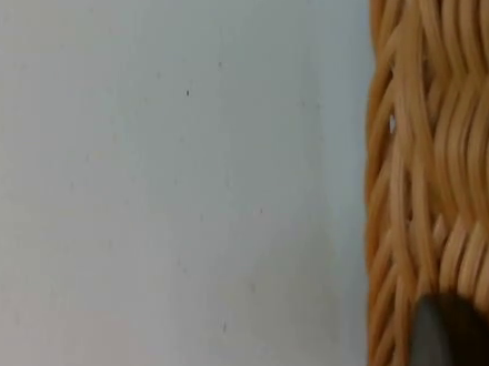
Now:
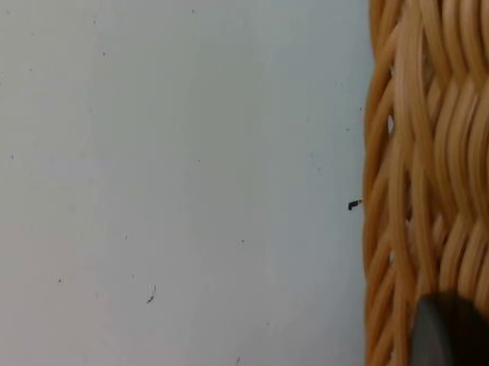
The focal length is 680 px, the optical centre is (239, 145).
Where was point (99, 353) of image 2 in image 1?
out of view
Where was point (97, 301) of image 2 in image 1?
out of view
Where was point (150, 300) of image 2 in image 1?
out of view
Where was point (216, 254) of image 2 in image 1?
out of view
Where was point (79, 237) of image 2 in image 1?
out of view
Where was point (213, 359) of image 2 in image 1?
out of view
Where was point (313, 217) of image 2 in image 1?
out of view
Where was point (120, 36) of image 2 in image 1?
out of view
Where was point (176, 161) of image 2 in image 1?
out of view
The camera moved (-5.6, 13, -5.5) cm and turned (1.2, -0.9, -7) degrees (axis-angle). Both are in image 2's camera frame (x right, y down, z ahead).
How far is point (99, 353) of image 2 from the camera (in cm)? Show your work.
In image 1: out of view, so can't triangulate
Estimated depth ≈ 22.7 cm
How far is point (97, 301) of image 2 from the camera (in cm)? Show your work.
In image 1: out of view, so can't triangulate
Estimated depth ≈ 22.6 cm
